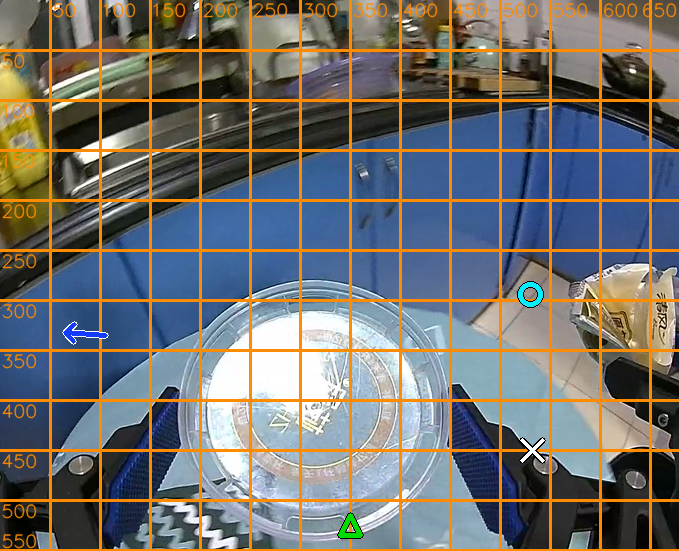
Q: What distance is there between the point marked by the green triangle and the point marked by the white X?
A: 24.7 cm
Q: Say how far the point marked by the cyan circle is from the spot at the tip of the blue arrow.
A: 148.6 cm
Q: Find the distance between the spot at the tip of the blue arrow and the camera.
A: 29.6 cm
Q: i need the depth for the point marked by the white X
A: 25.3 cm
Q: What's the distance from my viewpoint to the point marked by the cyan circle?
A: 132.1 cm
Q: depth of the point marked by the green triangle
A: 8.8 cm
